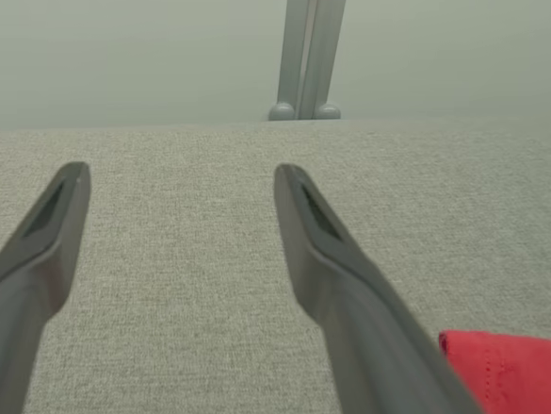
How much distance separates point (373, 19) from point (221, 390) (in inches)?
23.26

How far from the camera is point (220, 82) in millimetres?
674

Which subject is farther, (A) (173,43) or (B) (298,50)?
(B) (298,50)

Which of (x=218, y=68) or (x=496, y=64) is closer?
(x=218, y=68)

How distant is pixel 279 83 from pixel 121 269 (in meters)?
0.514

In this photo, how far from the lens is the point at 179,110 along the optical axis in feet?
2.254

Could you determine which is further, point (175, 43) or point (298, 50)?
point (298, 50)

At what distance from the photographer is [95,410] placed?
0.184 meters

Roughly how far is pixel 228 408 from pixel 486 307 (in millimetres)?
137

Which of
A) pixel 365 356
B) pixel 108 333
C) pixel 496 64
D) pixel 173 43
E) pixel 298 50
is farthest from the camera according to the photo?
pixel 496 64

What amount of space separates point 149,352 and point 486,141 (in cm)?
31.9

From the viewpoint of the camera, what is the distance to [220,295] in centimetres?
23.7

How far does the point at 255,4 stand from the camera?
612mm

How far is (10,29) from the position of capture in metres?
0.550

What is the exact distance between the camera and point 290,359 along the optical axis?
216 millimetres

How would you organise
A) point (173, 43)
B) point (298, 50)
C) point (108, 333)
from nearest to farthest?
point (108, 333)
point (173, 43)
point (298, 50)

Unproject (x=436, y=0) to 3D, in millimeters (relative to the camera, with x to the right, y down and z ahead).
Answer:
(217, -283, 659)

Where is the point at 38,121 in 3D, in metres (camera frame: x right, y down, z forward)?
(-0.362, -0.130, 0.642)

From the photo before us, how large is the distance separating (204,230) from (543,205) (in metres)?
0.216

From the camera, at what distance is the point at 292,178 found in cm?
10.3

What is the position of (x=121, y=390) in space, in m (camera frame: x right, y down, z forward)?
(-0.064, 0.078, 0.192)

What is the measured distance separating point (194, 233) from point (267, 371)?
91 mm

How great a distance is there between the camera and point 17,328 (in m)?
0.065
